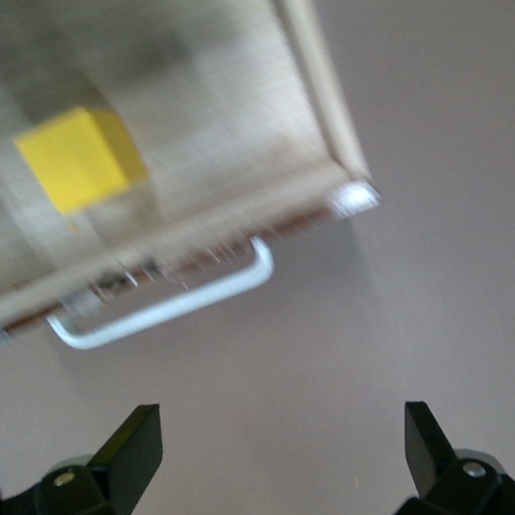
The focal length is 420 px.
If I poke the yellow block at <83, 156> on its right side, will it slide toward the centre of the photo?
[a] no
[b] yes
Answer:
[a]
Which way must the camera pan, left or right, for the yellow block at <83, 156> to arrive at the middle of the frame?
[a] right
[b] left
Answer:
[b]
Scanning this photo from top to bottom, which do you reach first, the white handle or the yellow block at <83, 156>?
[a] the white handle
[b] the yellow block
Answer:
[b]
By the rule that equal-sized things look smaller with distance, which of two equal-sized objects at these positions would seem largest, the white handle or the yellow block at <83, 156>?
[a] the white handle
[b] the yellow block
Answer:
[b]
Lowering the maximum range of a depth filter until one of the white handle or the yellow block at <83, 156> is dropped, which goes first?
[a] the yellow block
[b] the white handle
Answer:
[b]
